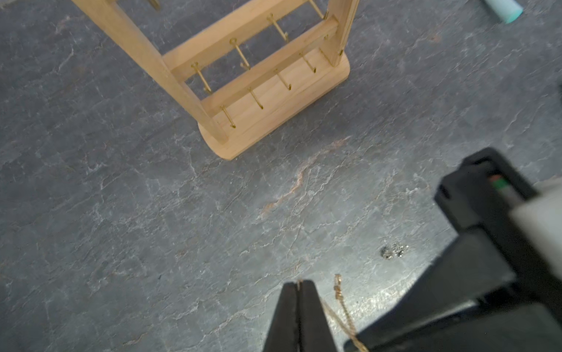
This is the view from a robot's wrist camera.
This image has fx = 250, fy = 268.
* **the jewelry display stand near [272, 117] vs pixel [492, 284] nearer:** pixel [492, 284]
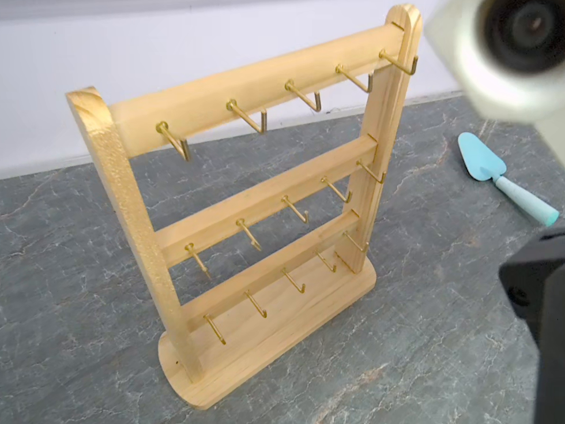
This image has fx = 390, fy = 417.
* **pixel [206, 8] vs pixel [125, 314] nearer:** pixel [125, 314]
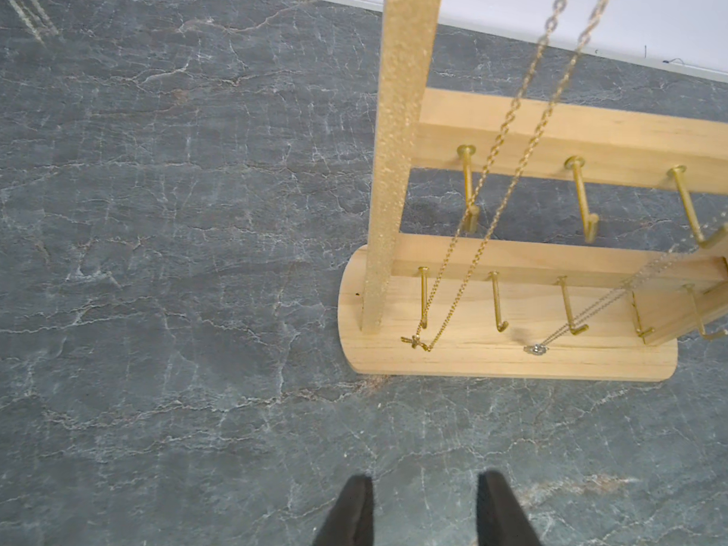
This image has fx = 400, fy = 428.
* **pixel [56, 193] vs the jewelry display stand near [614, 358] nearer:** the jewelry display stand near [614, 358]
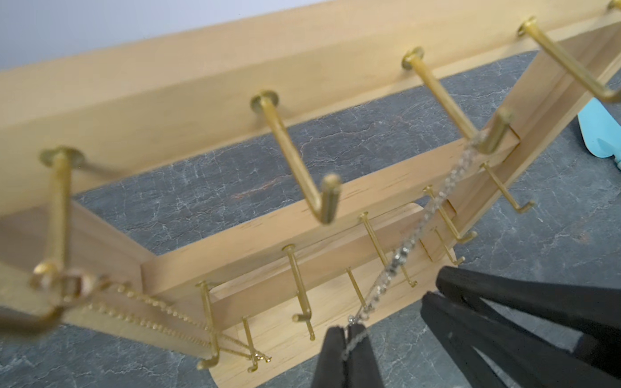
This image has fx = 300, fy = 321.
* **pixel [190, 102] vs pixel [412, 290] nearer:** pixel [190, 102]
